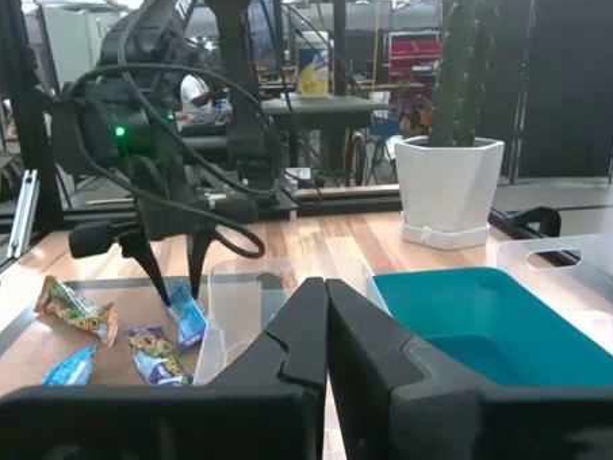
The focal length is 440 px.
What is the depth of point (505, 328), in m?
0.39
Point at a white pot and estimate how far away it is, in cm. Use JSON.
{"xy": [447, 175], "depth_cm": 58.8}
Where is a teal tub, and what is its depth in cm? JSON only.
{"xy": [467, 309], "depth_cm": 40.6}
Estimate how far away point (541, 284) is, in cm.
49.2
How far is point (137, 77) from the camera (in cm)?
38.3
